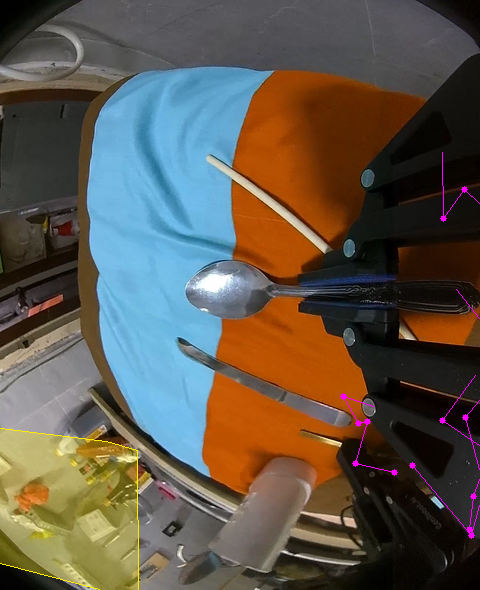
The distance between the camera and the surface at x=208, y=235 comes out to 14.3 centimetres.
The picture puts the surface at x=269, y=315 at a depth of 14.5 centimetres.
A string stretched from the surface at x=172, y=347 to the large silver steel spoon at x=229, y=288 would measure 9.9 centimetres.
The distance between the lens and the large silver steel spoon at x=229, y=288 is 14.3 centimetres.
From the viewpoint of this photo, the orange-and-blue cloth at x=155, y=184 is 13.8 centimetres away.
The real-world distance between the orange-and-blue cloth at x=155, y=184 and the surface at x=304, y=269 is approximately 11.7 centimetres.
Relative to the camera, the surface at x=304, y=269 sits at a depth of 12.4 centimetres.
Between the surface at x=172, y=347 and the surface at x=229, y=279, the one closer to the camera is the surface at x=229, y=279.
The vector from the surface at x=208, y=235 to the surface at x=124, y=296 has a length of 11.4 centimetres.
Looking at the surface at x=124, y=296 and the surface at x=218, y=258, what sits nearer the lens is the surface at x=218, y=258.
